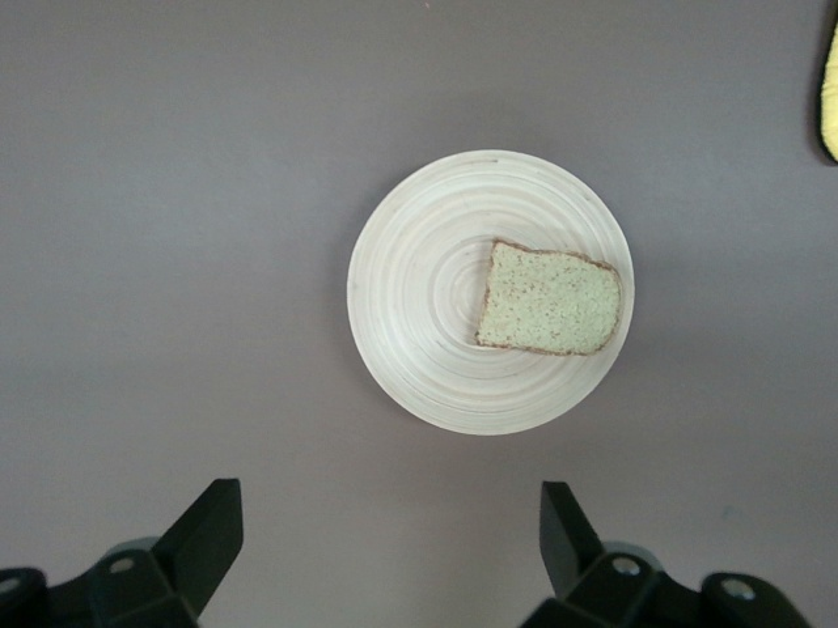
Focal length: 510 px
Since the bread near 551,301 won't move, the plate near 423,247 must go to the right in the image to meet it.
best vertical move in the frame to get closer to the plate near 423,247: up
